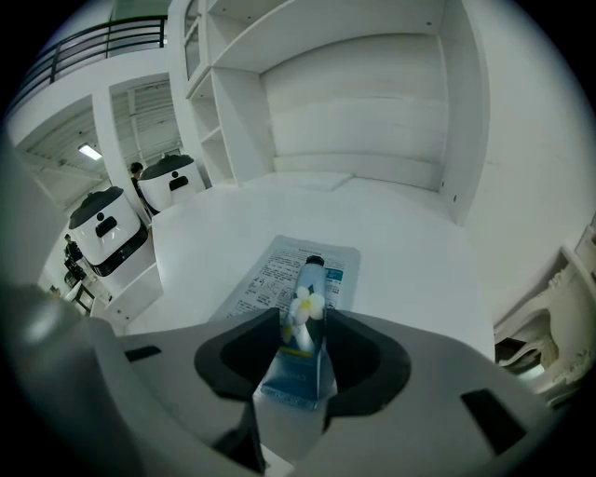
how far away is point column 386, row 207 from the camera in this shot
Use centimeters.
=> 25.7cm from the camera.
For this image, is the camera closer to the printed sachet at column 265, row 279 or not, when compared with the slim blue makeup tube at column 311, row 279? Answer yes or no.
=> no
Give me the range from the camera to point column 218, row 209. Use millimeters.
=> About 356mm.
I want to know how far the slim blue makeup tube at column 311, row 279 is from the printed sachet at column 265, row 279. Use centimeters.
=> Estimated: 5.2cm.
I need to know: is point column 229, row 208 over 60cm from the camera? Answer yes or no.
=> no
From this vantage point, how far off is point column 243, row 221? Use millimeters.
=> Somewhere near 270mm.
